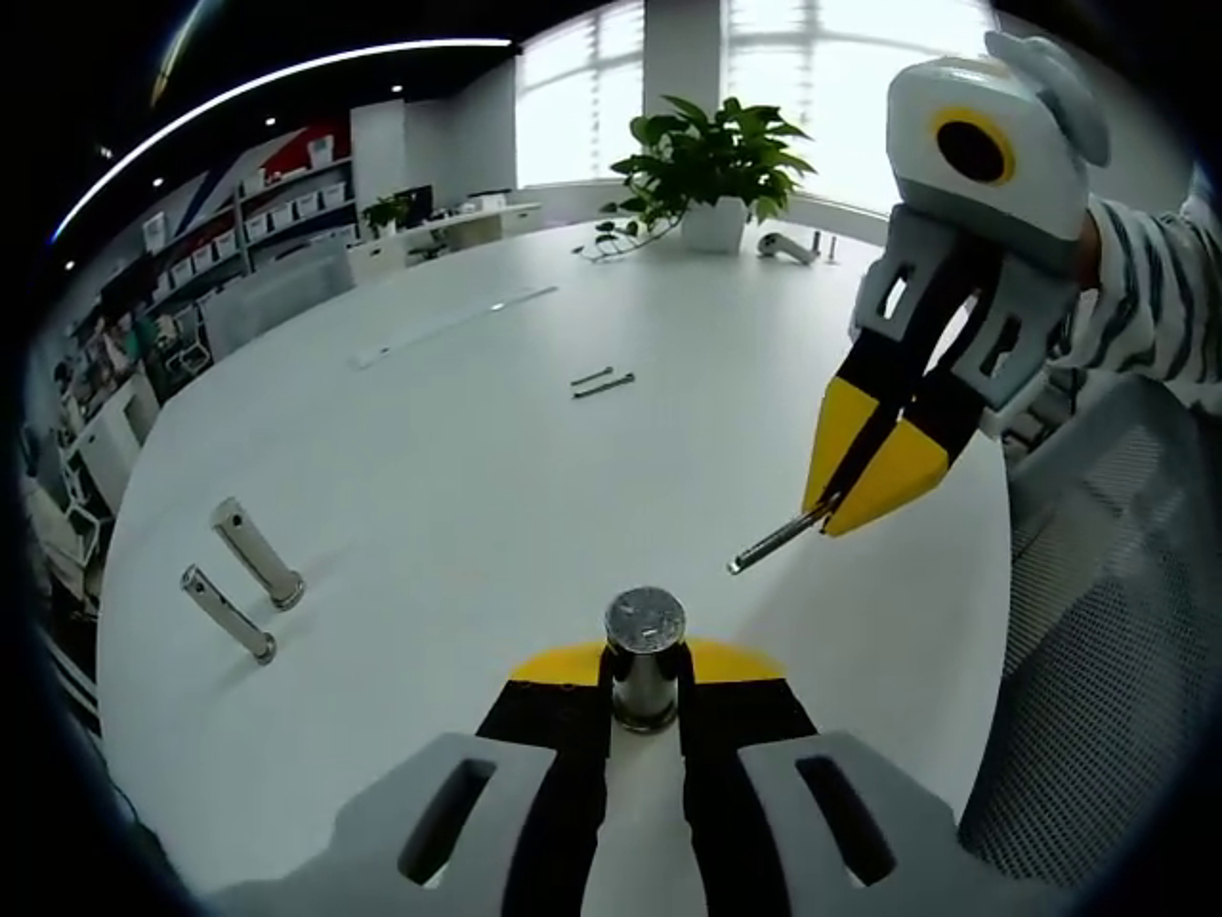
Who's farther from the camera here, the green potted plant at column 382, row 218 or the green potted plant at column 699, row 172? the green potted plant at column 382, row 218
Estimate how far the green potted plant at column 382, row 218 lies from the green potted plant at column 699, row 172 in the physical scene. 115.9 inches
